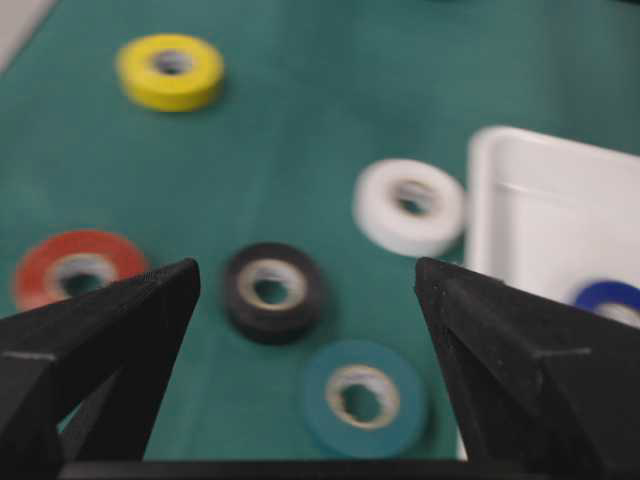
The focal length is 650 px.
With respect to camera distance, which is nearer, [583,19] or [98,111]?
[98,111]

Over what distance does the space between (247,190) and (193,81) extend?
10.6cm

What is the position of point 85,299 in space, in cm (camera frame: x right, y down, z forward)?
(-4.1, 0.9, 11.4)

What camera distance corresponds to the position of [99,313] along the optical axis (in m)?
0.11

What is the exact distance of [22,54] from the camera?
52.4 cm

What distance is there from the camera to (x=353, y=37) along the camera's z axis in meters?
0.59

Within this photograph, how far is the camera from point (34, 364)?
0.284 feet

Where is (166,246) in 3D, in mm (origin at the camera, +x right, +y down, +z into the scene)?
(-98, -2, 425)

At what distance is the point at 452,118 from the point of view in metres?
0.54

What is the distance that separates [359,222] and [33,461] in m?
0.38

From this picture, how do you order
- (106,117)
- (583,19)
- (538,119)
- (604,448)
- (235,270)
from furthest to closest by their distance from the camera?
(583,19), (538,119), (106,117), (235,270), (604,448)

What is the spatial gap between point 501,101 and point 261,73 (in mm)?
208

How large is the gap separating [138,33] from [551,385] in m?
0.55

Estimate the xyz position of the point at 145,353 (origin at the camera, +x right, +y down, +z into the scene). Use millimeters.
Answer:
(-34, 21, 130)

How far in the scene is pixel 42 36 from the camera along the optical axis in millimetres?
540

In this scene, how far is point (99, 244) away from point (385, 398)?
0.20 m

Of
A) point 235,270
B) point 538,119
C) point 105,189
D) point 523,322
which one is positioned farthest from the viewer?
point 538,119

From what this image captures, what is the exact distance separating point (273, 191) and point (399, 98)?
0.15m

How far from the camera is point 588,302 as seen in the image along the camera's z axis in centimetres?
41.0

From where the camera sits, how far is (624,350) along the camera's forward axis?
0.290ft

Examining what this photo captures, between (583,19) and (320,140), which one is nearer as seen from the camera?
(320,140)

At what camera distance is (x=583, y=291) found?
1.358 feet

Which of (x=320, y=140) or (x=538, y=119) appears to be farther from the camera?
(x=538, y=119)
